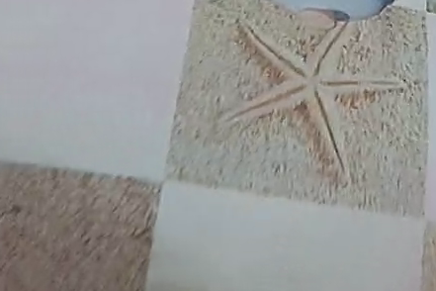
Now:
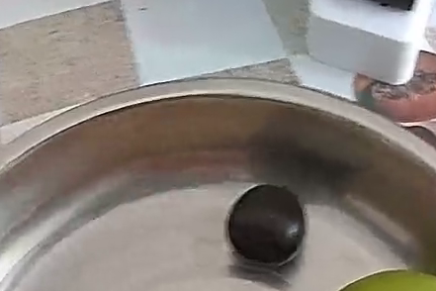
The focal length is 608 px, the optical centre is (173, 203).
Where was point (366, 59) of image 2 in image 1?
out of view
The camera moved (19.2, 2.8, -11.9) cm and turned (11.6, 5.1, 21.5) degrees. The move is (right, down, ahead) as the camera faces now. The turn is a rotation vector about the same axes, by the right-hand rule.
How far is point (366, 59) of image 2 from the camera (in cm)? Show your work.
Match in image 1: out of view, so can't triangulate
Estimated depth ≈ 24.1 cm
